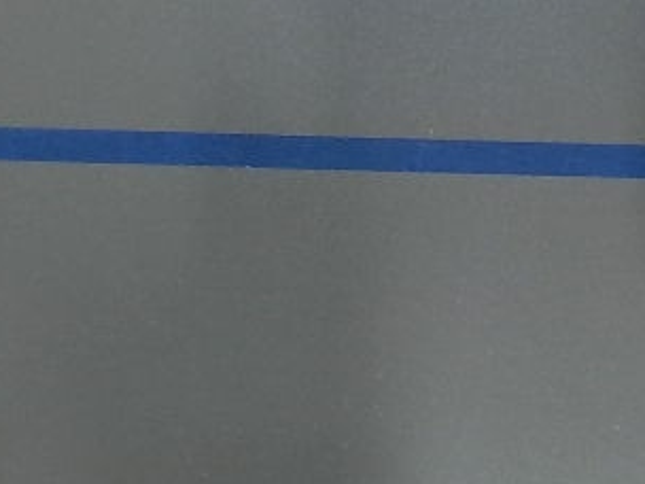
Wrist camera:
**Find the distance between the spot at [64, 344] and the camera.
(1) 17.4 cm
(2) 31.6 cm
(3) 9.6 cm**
(2)

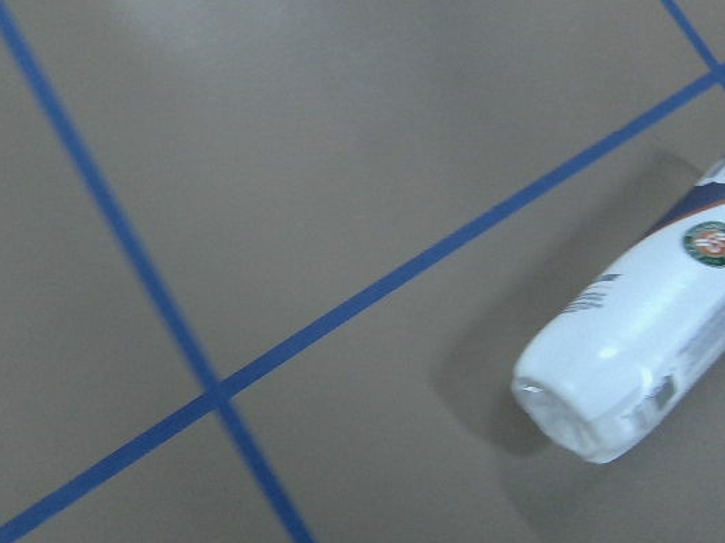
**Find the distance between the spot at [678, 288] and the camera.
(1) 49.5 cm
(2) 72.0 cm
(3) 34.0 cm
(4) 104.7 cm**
(3)

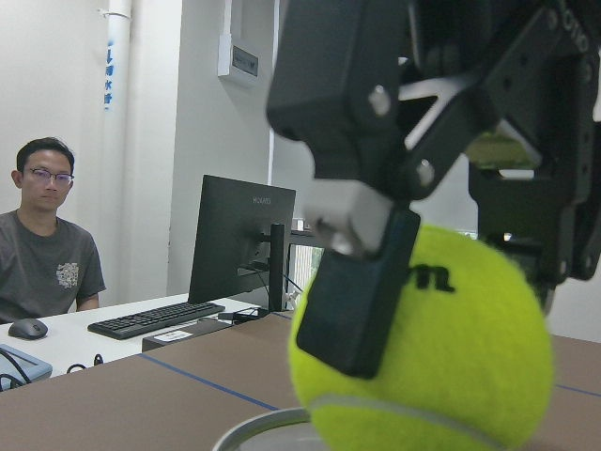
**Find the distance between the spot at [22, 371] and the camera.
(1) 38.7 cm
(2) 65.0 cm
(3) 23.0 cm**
(2)

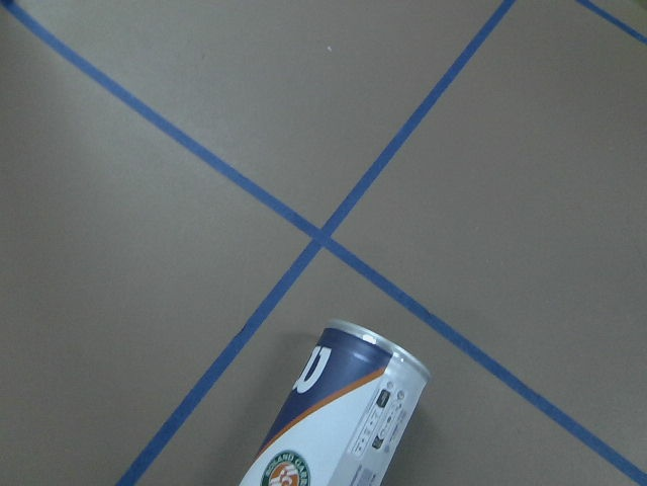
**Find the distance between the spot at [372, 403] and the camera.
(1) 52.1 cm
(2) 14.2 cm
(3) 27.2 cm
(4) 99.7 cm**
(3)

